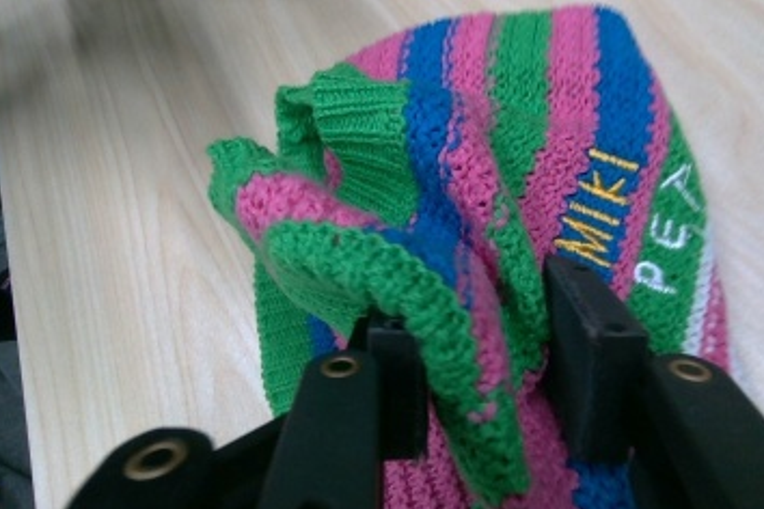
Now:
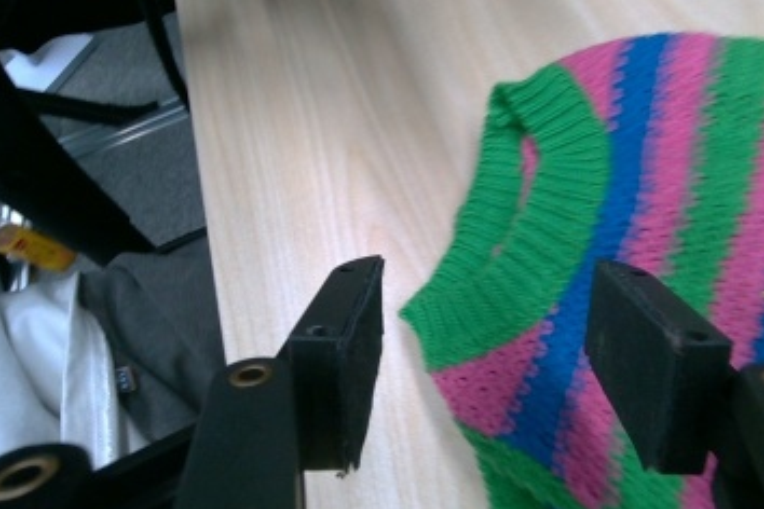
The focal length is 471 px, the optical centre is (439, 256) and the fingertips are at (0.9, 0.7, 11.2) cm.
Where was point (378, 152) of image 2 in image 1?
[190, 189]
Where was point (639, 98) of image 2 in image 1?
[426, 88]
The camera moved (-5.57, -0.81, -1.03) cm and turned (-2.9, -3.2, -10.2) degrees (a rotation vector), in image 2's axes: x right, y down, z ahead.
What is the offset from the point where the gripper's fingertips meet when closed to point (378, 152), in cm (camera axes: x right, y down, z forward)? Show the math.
Match in image 1: (190, 189)
Lens distortion: small
Corrected for the turn = (190, 189) rotated by (2.9, 3.2, 10.2) degrees = (238, 126)
Disparity in x = 238 - 378 = -140 px
Pixels from centre = 238 - 439 = -201 px
Depth = (focal length · move right - pixels from centre · move ahead) / disparity = (471 · (-5.57) - (-201) · (-1.03)) / (-140) = (-2623.47 - 207.03) / (-140) = -2830.5 / (-140) = 20.2 cm
Right of the camera = (x - centre x) · depth / focal length = (378 - 439) · 20.2 / 471 = -2.6 cm
Down from the camera = (y - centre y) · depth / focal length = (152 - 256) · 20.2 / 471 = -4.5 cm
From the fingertips = (right, down, depth) - fingertips = (-2.6, -4.5, 20.2) - (0.9, 0.7, 11.2) = (-3.5, -5.2, 9.0) cm
Would the fingertips close on that exact spot? no
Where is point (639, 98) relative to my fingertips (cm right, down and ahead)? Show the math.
Match in image 1: (426, 88)
Lens distortion: small
Corrected for the turn = (426, 88) rotated by (2.9, 3.2, 10.2) degrees = (485, 63)
Disparity in x = 485 - 639 = -154 px
Pixels from centre = 485 - 439 = 46 px
Depth = (focal length · move right - pixels from centre · move ahead) / disparity = (471 · (-5.57) - 46 · (-1.03)) / (-154) = (-2623.47 - (-47.38)) / (-154) = -2576.09 / (-154) = 16.7 cm
Right of the camera = (x - centre x) · depth / focal length = (639 - 439) · 16.7 / 471 = 7.1 cm
Down from the camera = (y - centre y) · depth / focal length = (98 - 256) · 16.7 / 471 = -5.6 cm
From the fingertips = (right, down, depth) - fingertips = (7.1, -5.6, 16.7) - (0.9, 0.7, 11.2) = (6.2, -6.3, 5.5) cm
Would the fingertips close on that exact spot? no
